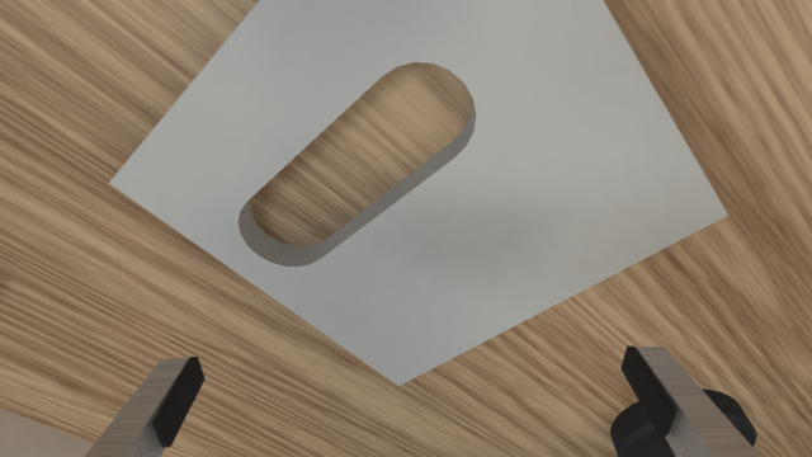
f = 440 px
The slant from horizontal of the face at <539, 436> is 0 degrees.
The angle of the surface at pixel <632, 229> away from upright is 90 degrees.
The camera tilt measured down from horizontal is 54 degrees.
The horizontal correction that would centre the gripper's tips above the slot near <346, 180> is 32 millimeters.
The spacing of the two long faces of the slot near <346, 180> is 45 millimeters.
